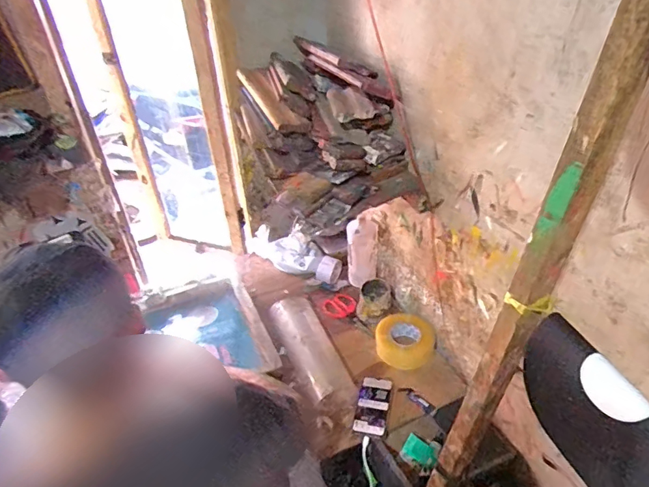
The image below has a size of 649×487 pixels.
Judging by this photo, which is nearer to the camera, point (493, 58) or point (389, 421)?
point (493, 58)

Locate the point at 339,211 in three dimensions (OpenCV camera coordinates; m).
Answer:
(0.033, -0.071, 1.027)

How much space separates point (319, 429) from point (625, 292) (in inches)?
27.70

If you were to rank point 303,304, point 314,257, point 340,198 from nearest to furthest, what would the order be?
point 340,198 < point 303,304 < point 314,257

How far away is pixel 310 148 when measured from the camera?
1.179 metres

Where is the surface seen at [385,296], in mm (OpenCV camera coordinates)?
(164, 144, 1270)

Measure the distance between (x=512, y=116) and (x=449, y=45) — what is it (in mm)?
189

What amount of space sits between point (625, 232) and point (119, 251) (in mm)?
1277

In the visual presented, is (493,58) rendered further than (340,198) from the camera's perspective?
No

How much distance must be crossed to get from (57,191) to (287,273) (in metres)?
0.679

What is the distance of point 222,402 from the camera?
4.048 feet

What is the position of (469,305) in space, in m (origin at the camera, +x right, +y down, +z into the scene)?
(0.319, 0.137, 1.031)

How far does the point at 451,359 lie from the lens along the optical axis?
1129 mm

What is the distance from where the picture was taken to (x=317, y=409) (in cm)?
107.0

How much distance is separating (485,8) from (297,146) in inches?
22.33

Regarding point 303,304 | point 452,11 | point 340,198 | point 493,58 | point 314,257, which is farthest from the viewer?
point 314,257

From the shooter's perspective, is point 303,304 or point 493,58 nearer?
point 493,58

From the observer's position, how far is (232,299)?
1389 millimetres

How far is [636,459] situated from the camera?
0.462 metres

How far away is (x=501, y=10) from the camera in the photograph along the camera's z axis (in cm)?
69.7

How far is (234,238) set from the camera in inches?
66.47

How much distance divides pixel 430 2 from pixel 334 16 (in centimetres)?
46.1

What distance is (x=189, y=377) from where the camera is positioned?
1.225 m
